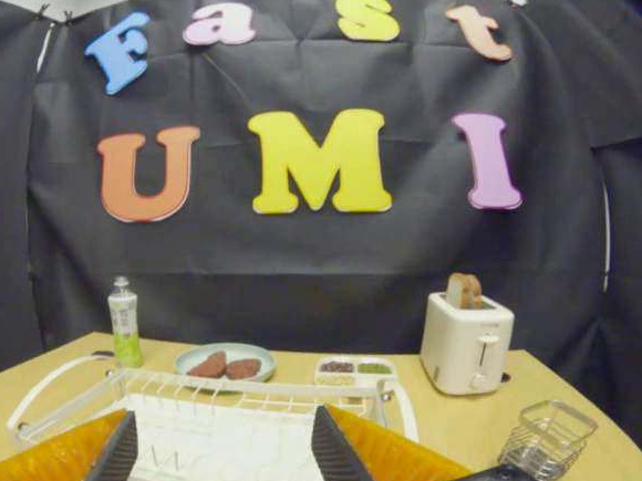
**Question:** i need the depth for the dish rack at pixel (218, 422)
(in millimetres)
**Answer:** 423

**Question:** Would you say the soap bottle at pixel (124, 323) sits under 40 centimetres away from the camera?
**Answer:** No.

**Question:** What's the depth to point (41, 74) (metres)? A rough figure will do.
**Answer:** 0.80

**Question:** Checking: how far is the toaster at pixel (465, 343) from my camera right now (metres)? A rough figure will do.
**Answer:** 0.55

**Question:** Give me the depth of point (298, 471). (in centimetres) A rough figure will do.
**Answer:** 33

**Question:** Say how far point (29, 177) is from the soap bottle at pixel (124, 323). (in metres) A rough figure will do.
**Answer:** 0.69

